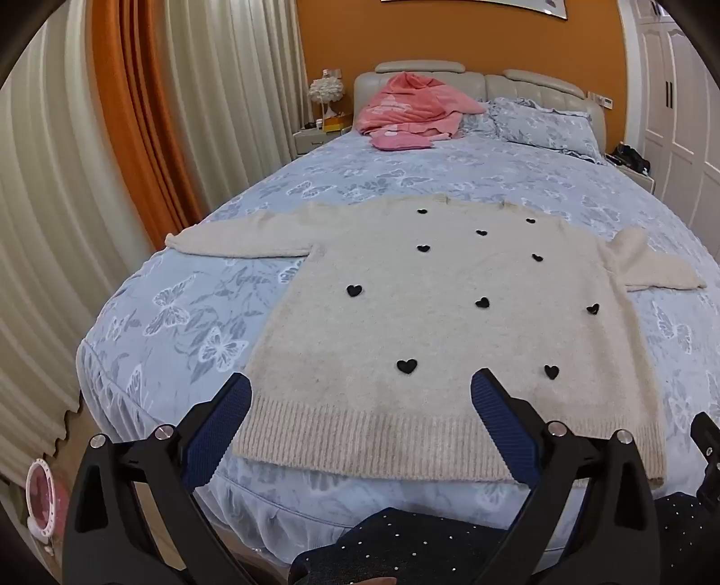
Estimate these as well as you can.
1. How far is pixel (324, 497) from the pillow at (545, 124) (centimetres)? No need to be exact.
176 cm
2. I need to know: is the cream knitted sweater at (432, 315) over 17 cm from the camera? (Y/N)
Y
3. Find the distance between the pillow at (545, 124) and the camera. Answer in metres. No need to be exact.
1.06 m
